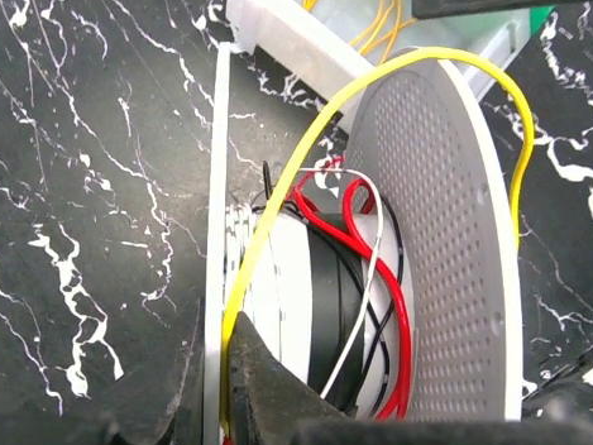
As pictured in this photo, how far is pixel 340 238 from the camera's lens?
18.2 centimetres

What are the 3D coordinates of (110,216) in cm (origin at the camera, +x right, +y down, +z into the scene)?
(-12.5, -0.4, 35.5)

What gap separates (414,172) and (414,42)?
0.263 m

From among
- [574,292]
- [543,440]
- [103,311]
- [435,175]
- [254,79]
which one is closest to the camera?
[543,440]

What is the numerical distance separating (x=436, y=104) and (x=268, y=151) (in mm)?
230

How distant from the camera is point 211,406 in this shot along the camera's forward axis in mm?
102

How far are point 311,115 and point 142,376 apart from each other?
318 millimetres

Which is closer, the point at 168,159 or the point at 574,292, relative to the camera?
the point at 168,159

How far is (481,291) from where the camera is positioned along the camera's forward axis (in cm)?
13.1

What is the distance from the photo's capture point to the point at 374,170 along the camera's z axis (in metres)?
0.203

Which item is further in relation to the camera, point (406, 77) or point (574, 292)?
point (574, 292)

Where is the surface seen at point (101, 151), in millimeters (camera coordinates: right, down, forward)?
(-132, -48, 358)

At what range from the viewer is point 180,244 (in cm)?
36.1

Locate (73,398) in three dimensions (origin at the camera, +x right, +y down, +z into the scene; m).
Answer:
(-0.146, 0.116, 0.338)

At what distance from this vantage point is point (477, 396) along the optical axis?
0.132 m

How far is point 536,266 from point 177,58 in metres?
0.289

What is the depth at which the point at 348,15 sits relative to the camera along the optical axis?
0.397m

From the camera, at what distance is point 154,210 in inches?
14.20

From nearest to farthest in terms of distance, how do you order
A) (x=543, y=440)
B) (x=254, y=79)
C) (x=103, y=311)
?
1. (x=543, y=440)
2. (x=103, y=311)
3. (x=254, y=79)

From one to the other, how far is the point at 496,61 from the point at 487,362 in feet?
0.979

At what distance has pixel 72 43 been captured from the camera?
0.363 m

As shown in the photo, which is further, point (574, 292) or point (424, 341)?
point (574, 292)
